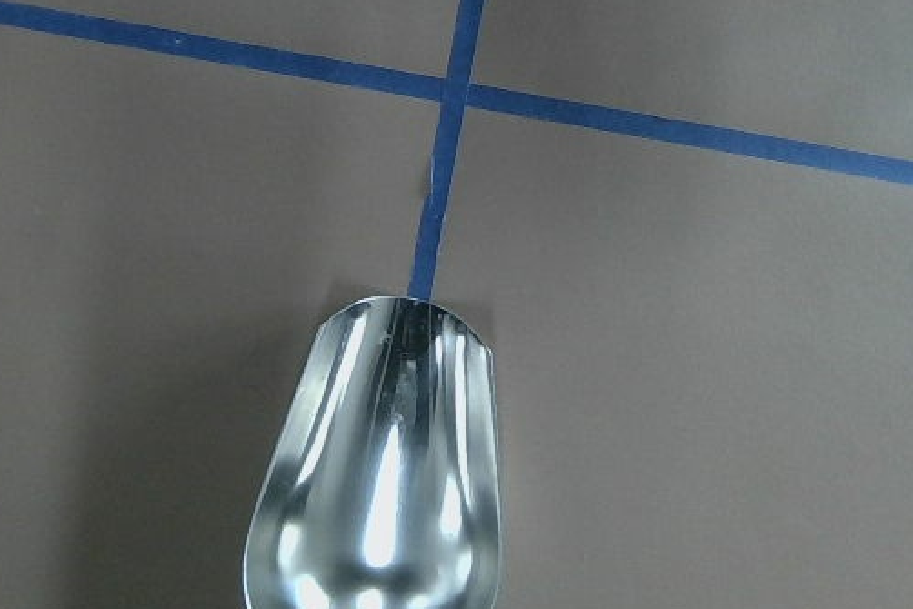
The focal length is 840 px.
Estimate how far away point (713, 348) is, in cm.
36.0
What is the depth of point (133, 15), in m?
0.352
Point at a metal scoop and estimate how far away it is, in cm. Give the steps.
Pixel: (371, 551)
Opposite edges: (268, 471), (497, 471)
Size in pixels = 497 - 268 = 229 px
Physical size ≈ 9.1 cm
Distance from the camera = focal length × physical size / size in pixels = 840 × 9.1 / 229 = 33.4 cm
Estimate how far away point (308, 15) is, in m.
0.354
